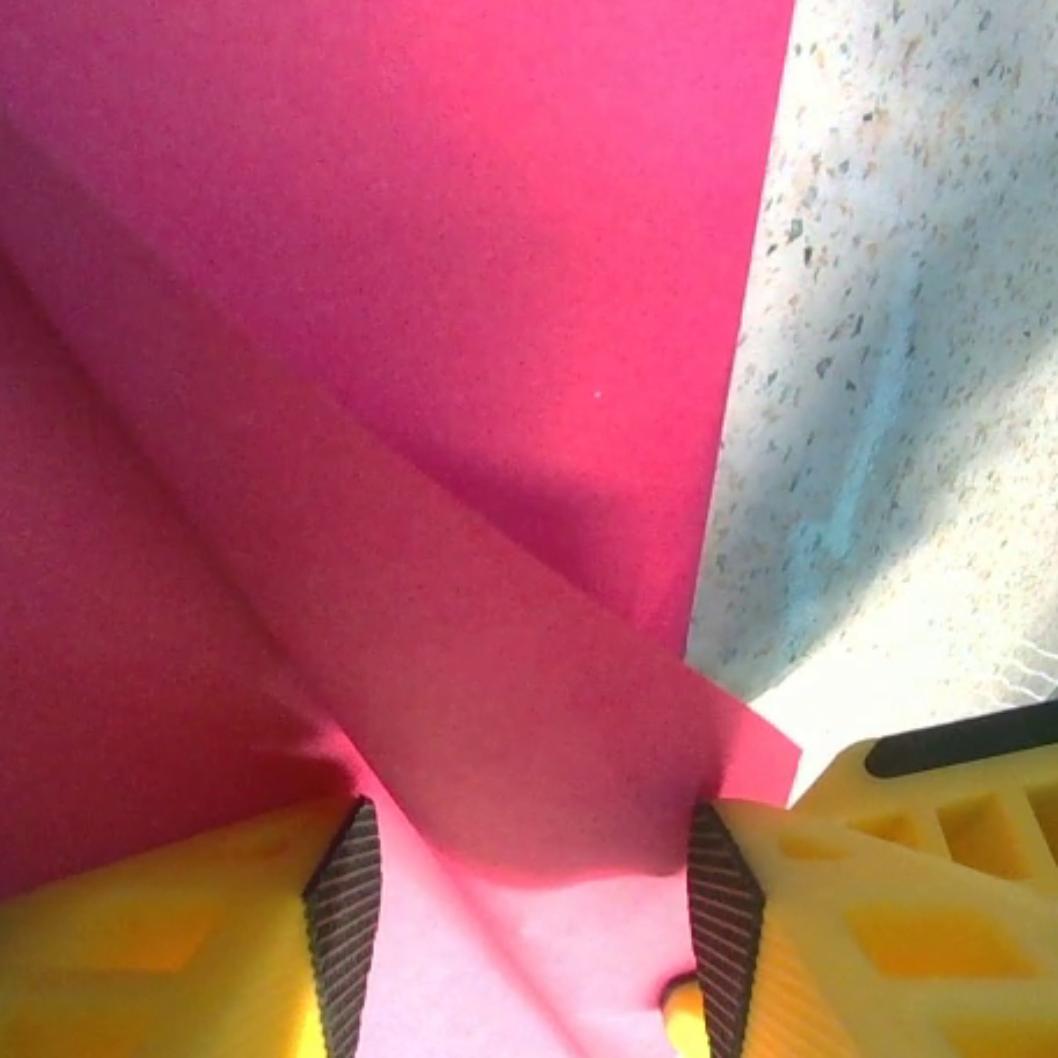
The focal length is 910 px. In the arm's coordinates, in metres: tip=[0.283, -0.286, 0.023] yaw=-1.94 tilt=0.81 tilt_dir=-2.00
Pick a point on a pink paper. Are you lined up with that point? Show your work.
Pink paper: pixel (544, 743)
Going straight down, the gripper lands at: (514, 827)
Gap right in the image ~ 0.003 m
Gap up in the image ~ 0.011 m
Image right, in the arm's axes = (cos(yaw), sin(yaw)) = (cos(-1.94), sin(-1.94)) = (-0.361, -0.933)
Image up, in the arm's axes = (-sin(yaw), cos(yaw)) = (0.933, -0.361)
Move = gap right * image right + gap up * image up = 0.003 * (-0.361, -0.933) + 0.011 * (0.933, -0.361) = (0.009, -0.007) m
New position = tip + move = (0.283, -0.286) + (0.009, -0.007) = (0.292, -0.293) m
Length of the move = sqrt(0.009**2 + (-0.007)**2) = 0.011 m
Lined up (within 0.02 m)? 0.011 < 0.02, so yes
